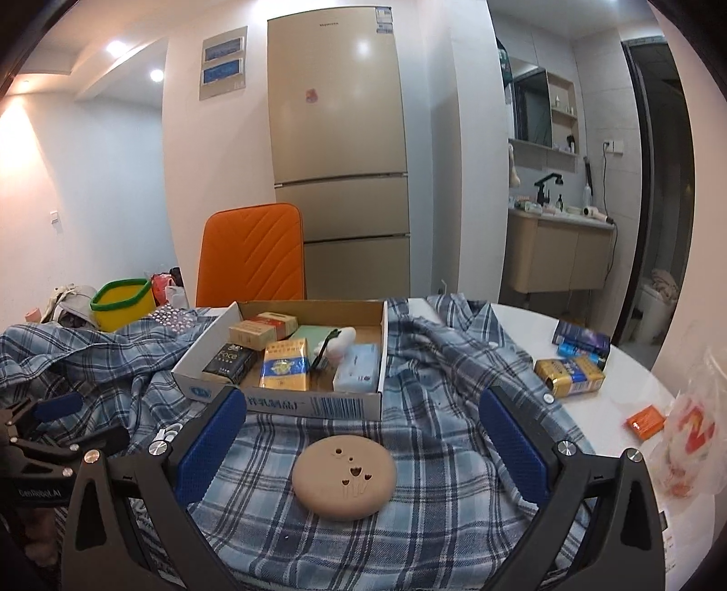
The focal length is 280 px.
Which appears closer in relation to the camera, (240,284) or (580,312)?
(240,284)

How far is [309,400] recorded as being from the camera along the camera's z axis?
246 millimetres

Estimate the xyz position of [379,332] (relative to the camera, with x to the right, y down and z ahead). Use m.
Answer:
(0.023, 0.036, 0.394)

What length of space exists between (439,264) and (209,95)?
1779 mm

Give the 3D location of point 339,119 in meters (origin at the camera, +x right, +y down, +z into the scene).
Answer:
(-0.089, -0.704, 0.877)

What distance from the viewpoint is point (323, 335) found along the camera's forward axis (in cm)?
37.9

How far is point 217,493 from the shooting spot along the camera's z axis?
174mm

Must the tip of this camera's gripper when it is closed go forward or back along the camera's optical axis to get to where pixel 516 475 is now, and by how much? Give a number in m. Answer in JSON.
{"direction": "back", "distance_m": 0.061}

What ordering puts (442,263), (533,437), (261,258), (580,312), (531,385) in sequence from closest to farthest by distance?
(533,437)
(531,385)
(261,258)
(442,263)
(580,312)

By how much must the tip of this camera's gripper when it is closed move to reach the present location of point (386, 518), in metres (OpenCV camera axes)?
(0.016, 0.117, 0.030)

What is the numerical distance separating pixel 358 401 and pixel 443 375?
11.4 centimetres

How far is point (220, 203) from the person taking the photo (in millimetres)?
1458

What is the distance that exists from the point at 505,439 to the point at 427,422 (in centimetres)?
17.4

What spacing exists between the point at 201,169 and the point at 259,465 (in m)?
1.755

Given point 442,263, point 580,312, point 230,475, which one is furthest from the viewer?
point 580,312

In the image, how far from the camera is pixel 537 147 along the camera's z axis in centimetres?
130.9

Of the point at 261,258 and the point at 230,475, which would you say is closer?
the point at 230,475

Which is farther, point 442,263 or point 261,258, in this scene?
point 442,263

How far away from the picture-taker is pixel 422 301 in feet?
1.654

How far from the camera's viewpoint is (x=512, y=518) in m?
0.140

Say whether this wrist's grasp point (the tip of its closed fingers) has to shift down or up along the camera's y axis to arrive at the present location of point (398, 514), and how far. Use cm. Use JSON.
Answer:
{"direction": "down", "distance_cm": 11.6}

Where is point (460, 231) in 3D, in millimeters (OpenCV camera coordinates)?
(433, -333, 1156)

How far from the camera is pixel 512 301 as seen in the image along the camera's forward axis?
174.5cm

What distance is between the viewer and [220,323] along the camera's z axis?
0.371m

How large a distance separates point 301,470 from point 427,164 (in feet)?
5.329

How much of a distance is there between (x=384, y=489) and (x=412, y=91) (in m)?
1.755

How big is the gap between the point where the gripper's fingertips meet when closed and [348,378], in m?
0.154
